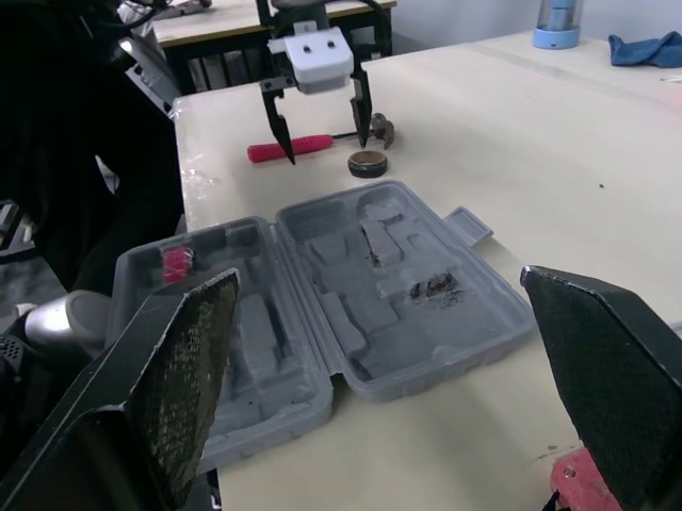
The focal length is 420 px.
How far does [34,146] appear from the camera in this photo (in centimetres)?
79.1

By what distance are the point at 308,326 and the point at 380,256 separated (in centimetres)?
8.5

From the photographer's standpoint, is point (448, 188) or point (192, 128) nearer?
point (448, 188)

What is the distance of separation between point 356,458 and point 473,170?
0.32m

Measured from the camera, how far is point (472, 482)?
0.20m

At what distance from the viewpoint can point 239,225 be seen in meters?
0.36

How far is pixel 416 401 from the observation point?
23.6cm

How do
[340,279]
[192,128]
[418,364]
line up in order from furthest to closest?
1. [192,128]
2. [340,279]
3. [418,364]

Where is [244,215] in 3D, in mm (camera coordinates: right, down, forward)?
(-98, -39, 417)

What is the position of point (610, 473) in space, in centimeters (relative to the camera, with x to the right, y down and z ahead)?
(4.6, 3.8, 7.1)

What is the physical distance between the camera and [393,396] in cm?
23.4

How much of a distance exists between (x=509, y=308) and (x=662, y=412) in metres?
0.22

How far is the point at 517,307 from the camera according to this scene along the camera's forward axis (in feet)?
0.86

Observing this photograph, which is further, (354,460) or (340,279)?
(340,279)

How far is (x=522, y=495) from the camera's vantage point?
0.19 metres

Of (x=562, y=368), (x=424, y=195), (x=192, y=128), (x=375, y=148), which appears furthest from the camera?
(x=192, y=128)

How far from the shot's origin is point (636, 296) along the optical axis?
73 millimetres

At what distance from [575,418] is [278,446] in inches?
7.06

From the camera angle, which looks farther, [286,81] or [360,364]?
[286,81]

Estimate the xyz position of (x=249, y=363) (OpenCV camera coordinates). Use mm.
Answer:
(-58, 67, 258)

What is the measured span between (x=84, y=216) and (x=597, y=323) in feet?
3.22

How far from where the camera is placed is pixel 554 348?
8.9 centimetres

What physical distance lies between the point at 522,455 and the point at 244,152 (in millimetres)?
459
